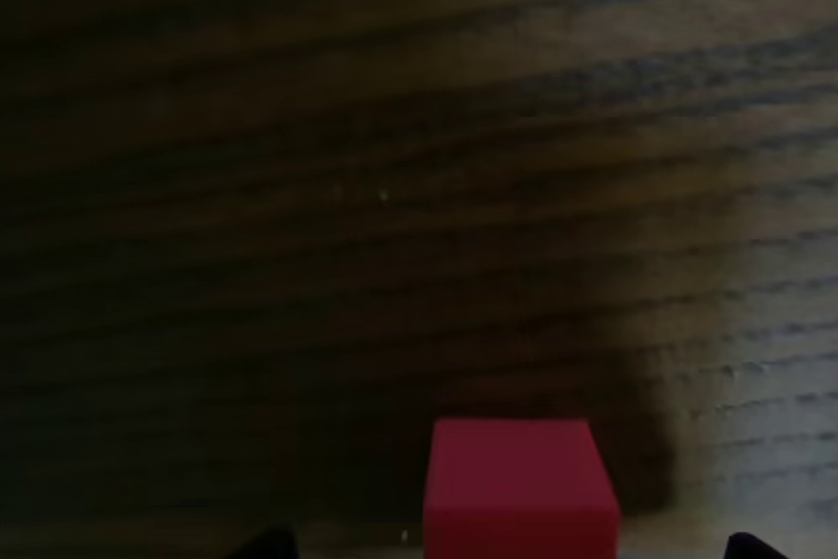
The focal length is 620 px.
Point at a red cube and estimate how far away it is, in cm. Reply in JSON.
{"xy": [519, 540], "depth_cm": 7.7}
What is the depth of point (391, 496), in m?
0.108
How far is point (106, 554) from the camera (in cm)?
11.1
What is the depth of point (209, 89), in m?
0.088
